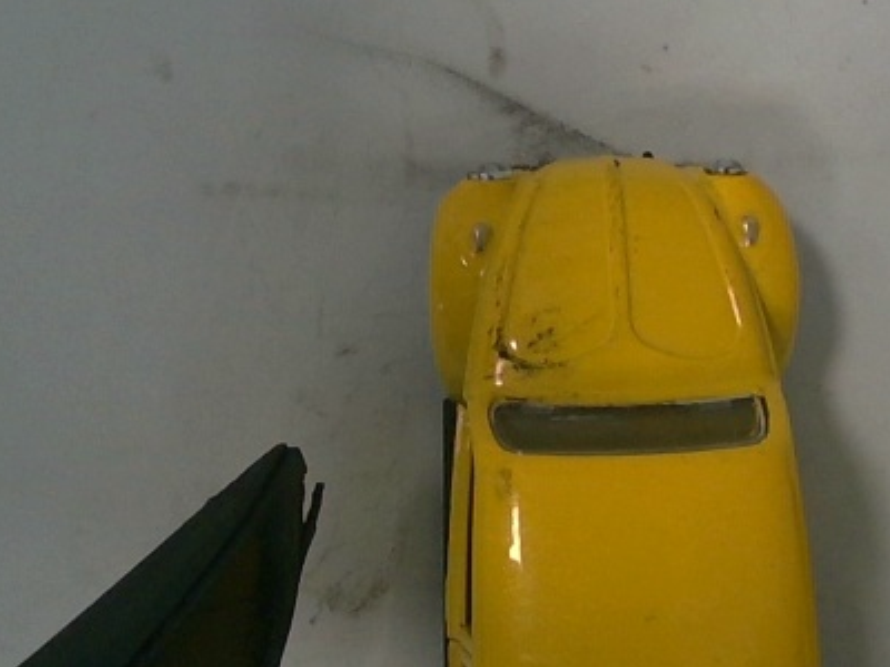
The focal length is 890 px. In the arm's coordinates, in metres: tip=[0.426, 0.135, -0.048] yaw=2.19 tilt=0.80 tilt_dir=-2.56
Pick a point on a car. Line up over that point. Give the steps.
Car: pixel (621, 512)
Spot straight below the gripper: (626, 451)
Gap right in the image: about -0.002 m
Gap up in the image: about -0.007 m
Image right, in the arm's axes = (cos(yaw), sin(yaw)) = (cos(2.19), sin(2.19)) = (-0.580, 0.814)
Image up, in the arm's axes = (-sin(yaw), cos(yaw)) = (-0.814, -0.580)
Move = gap right * image right + gap up * image up = -0.002 * (-0.580, 0.814) + (-0.007) * (-0.814, -0.580) = (0.007, 0.002) m
Target = tip + move = (0.426, 0.135) + (0.007, 0.002) = (0.433, 0.137) m
Length of the move = sqrt(0.007^2 + 0.002^2) = 0.007 m
Lined up already (within 0.02 m)? 0.007 < 0.02, so yes
